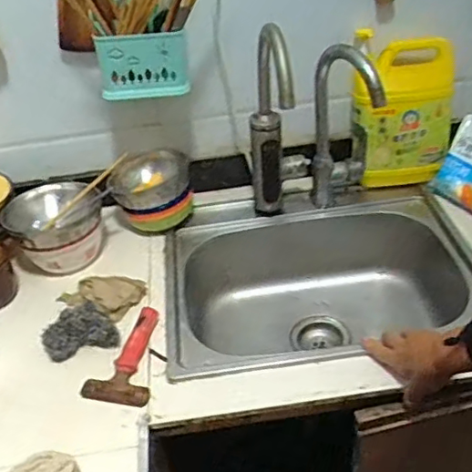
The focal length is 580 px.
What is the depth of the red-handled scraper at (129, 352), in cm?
86.4
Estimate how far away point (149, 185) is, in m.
1.067
